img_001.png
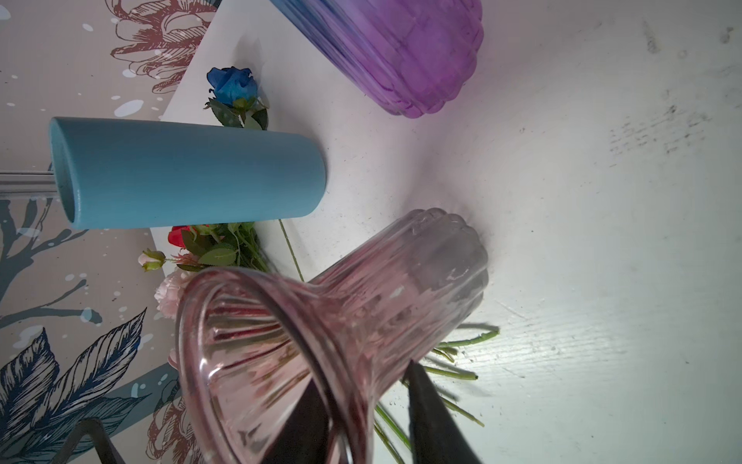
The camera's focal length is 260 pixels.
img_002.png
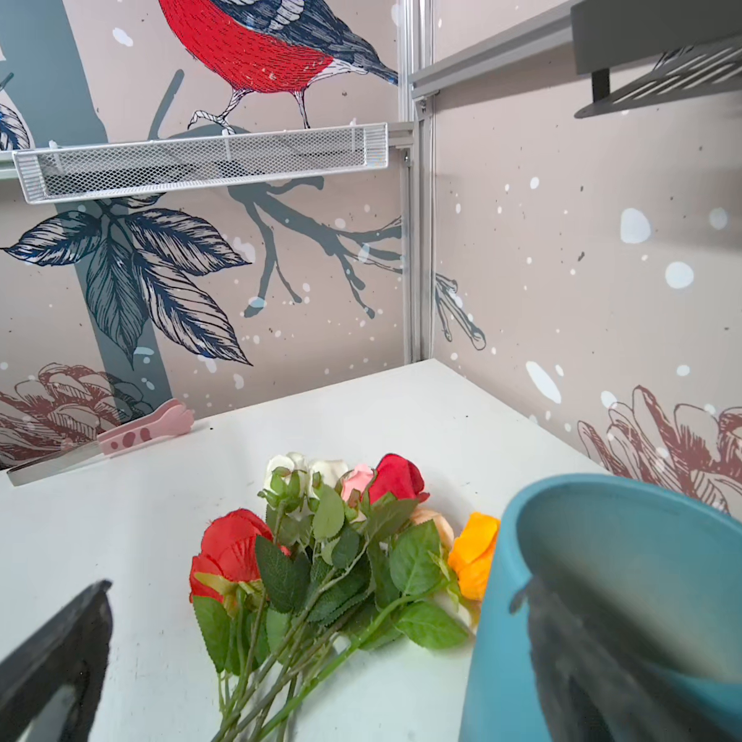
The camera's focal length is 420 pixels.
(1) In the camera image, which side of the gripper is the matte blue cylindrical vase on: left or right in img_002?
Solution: right
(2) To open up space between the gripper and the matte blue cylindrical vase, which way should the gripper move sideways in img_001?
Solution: right
